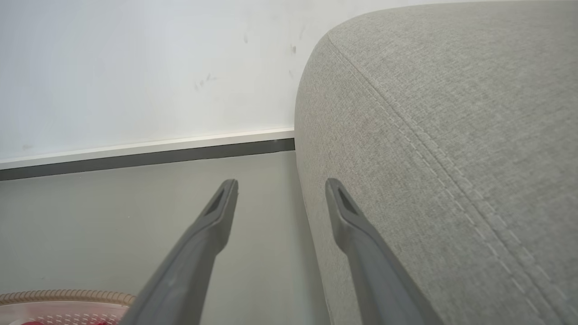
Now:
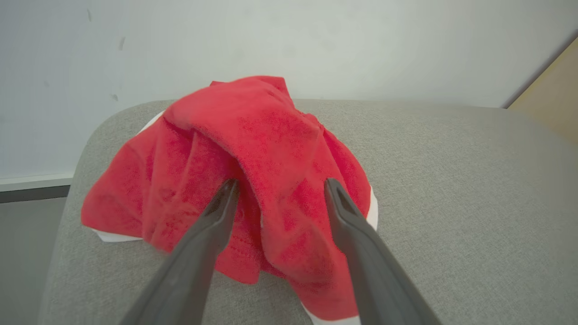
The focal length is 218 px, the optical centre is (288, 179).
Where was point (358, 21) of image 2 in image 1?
out of view
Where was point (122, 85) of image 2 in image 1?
[278, 50]
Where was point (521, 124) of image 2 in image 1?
out of view
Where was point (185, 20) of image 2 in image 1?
out of view
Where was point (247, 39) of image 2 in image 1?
out of view
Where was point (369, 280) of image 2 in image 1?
on the gripper
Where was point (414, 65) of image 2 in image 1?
out of view
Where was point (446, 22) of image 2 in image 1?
out of view
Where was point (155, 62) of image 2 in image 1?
[308, 23]
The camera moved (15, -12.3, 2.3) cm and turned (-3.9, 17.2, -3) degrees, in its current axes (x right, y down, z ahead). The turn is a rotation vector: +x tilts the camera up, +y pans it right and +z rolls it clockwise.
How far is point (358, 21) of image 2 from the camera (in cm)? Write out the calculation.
In image 1: out of view, so can't triangulate
Estimated depth ~ 36.7 cm
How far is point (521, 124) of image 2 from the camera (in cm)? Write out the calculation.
In image 1: out of view, so can't triangulate
Estimated depth ~ 39.8 cm
